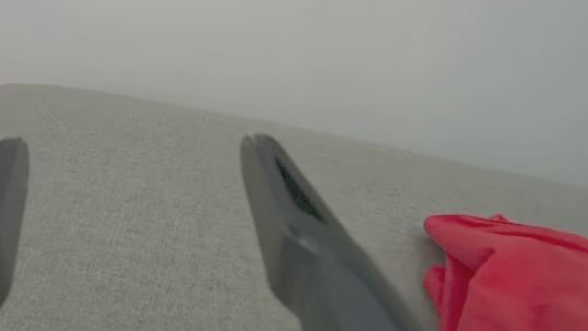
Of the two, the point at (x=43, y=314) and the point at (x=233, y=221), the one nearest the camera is the point at (x=43, y=314).
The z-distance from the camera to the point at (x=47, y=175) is 0.34 m.
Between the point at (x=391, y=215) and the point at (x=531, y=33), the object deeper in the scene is the point at (x=531, y=33).
